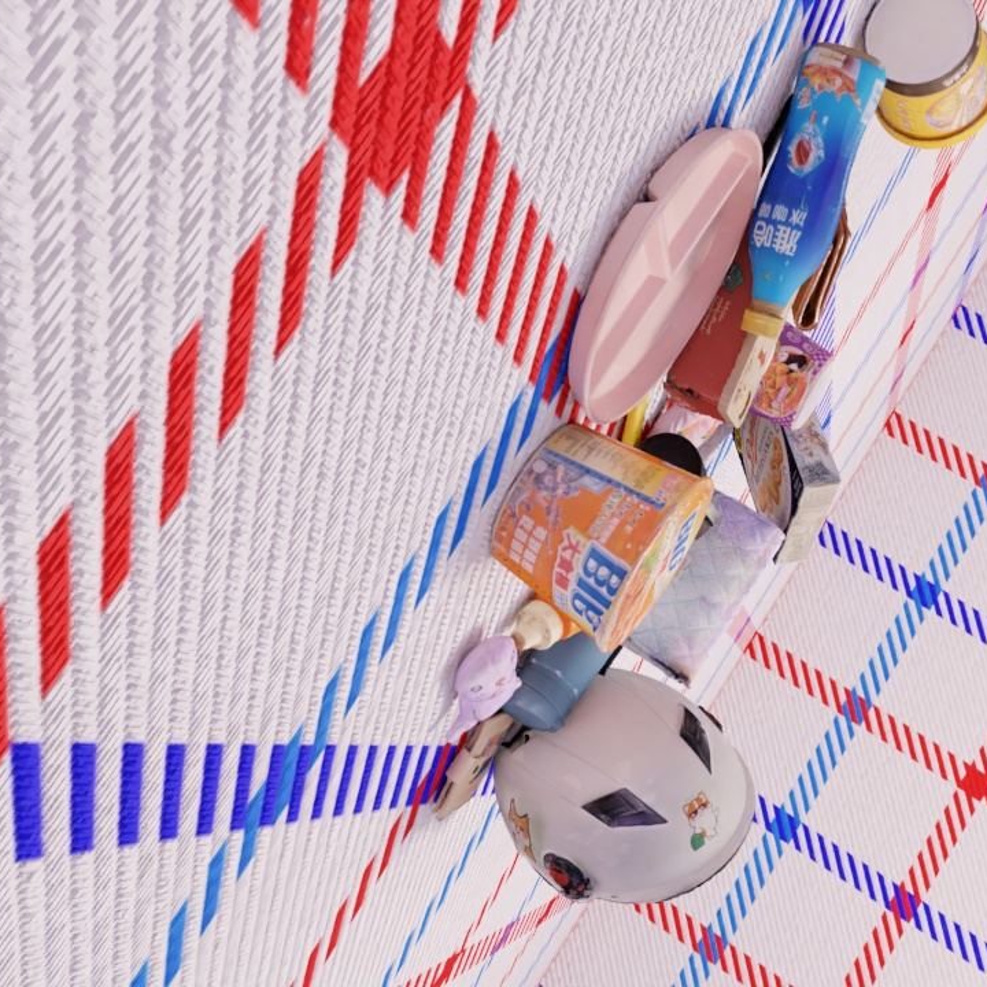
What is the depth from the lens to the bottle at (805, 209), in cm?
95.7
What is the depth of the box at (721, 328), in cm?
104.1
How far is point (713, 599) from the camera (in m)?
1.281
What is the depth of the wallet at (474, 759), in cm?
117.4
